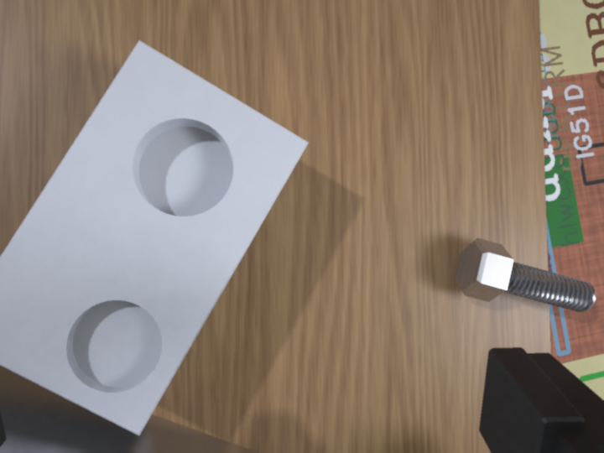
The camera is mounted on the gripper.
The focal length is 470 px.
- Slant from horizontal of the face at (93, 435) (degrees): 90°
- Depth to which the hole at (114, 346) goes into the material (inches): 0.2 in
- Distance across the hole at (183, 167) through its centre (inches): 1.1 in
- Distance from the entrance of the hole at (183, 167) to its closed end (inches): 0.4 in
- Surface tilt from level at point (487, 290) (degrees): 60°
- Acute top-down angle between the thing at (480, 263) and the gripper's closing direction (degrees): 15°
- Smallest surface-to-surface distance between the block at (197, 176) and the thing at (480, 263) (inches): 2.8 in
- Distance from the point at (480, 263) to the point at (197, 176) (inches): 3.9 in
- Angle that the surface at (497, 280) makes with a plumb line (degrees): 90°
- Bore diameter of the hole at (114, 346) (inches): 1.0 in
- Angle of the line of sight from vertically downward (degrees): 9°
